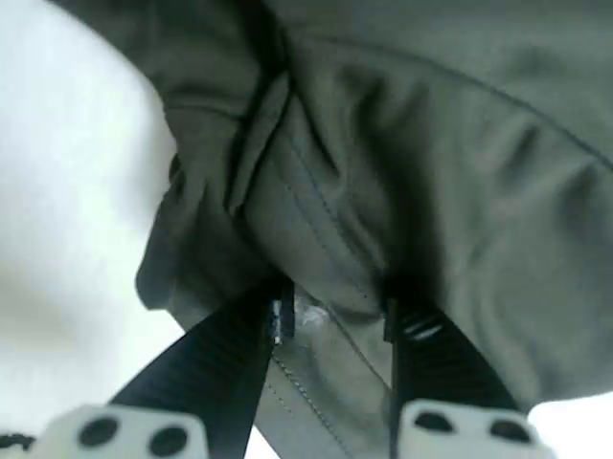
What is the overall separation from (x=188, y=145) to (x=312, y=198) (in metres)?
0.035

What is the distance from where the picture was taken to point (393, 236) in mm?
125

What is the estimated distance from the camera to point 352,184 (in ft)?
0.392

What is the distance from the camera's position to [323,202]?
0.118 meters

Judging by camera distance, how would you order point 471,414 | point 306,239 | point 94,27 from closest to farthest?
point 471,414, point 94,27, point 306,239

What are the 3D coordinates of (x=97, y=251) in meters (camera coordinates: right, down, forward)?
(-0.059, 0.006, 0.117)

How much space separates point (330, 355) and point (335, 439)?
3.2cm

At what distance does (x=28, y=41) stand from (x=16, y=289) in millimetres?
66

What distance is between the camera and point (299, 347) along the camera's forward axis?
13.0cm

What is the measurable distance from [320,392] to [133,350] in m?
0.058

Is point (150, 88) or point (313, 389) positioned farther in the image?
point (313, 389)

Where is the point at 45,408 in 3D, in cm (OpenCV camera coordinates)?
(-8.6, 5.7, 13.6)

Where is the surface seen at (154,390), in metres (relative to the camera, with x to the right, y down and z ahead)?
(-0.032, 0.032, 0.085)

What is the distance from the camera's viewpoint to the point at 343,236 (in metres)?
0.122

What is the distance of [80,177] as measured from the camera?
0.359 ft

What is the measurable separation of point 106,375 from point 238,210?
67 mm

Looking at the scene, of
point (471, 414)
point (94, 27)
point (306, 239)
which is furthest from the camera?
point (306, 239)

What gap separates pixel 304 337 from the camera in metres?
0.129

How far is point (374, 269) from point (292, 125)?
0.047m

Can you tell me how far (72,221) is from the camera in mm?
114

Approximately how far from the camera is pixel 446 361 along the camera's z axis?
3.69 inches

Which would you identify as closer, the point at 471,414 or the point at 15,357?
the point at 471,414
